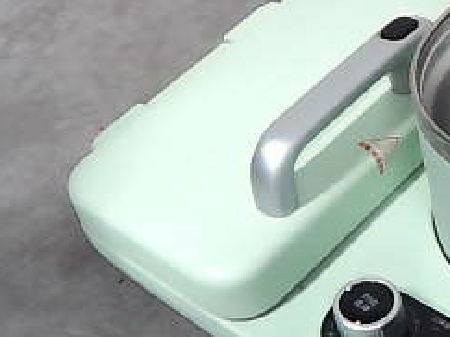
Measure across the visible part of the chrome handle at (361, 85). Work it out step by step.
Actual size ~ 13.3 cm
Edge pixels: (254, 196), (426, 20)
Size in pixels = sqrt((426 - 254)**2 + (196 - 20)**2) = 246 px
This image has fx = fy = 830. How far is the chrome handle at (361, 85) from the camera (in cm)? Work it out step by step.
Depth = focal length * actual size / size in pixels = 830 * 13.3 / 246 = 44.9 cm
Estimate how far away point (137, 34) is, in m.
0.760
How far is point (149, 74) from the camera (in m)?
0.711
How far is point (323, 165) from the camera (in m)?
0.430
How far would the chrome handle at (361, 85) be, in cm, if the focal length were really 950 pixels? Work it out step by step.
Depth = focal length * actual size / size in pixels = 950 * 13.3 / 246 = 51.4 cm
